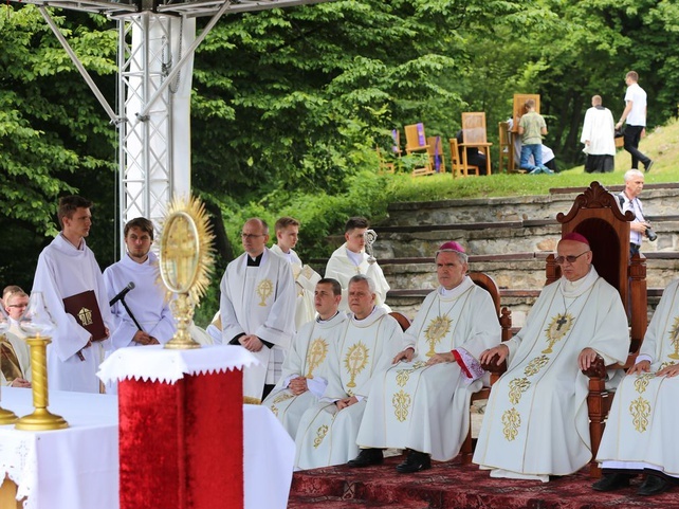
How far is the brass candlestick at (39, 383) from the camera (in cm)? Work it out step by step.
Opposite edges: (40, 335), (40, 431)
Real size ≈ 34.8 cm
Apparent size = 431 − 335 = 96 px
Focal length ≈ 2150 px
Distance from the camera = focal length × real size ÷ apparent size = 2150 × 34.8 ÷ 96 = 779.4 cm
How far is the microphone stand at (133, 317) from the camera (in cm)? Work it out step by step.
Opposite edges: (121, 299), (142, 331)
Real size ≈ 24.3 cm
Apparent size = √((142 − 121)² + (331 − 299)²) = 38 px
Distance from the camera = focal length × real size ÷ apparent size = 2150 × 24.3 ÷ 38 = 1374.9 cm
